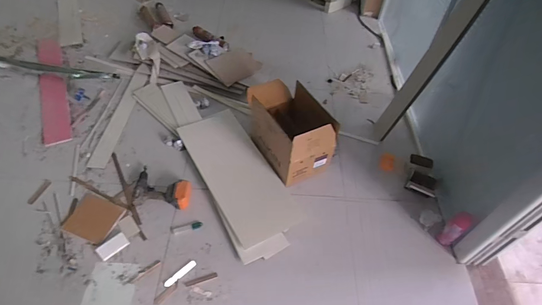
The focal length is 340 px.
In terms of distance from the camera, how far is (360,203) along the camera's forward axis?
4.883 ft

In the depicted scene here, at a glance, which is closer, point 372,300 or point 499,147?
point 499,147

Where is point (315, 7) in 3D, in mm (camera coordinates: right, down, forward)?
(270, -873, 2080)

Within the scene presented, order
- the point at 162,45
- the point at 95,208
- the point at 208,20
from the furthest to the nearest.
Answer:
the point at 208,20
the point at 162,45
the point at 95,208

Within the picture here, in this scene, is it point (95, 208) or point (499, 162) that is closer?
point (499, 162)

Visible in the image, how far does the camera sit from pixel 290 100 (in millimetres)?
1540

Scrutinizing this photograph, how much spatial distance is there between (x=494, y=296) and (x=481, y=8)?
3.418 ft

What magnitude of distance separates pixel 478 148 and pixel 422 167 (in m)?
0.275

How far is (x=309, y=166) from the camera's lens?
148.8 centimetres

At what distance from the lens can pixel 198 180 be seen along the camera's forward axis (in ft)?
5.073

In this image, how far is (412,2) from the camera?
179.6 centimetres

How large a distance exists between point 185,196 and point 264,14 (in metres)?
1.302

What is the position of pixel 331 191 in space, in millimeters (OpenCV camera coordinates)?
(267, 173, 1536)

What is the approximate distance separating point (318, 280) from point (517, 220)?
0.701 metres

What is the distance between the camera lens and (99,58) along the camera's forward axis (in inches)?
73.58

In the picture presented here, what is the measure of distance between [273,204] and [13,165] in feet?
3.767

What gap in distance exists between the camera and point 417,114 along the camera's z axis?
5.235 ft

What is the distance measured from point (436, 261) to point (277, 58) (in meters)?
1.320

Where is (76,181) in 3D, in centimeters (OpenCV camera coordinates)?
(-84.3, 12.5, 149.4)

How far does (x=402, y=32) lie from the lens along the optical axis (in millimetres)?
1908

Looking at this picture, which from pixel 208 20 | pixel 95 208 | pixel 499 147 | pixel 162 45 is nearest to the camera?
pixel 499 147

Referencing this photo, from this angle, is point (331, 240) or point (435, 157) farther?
point (435, 157)

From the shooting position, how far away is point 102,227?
4.591 feet
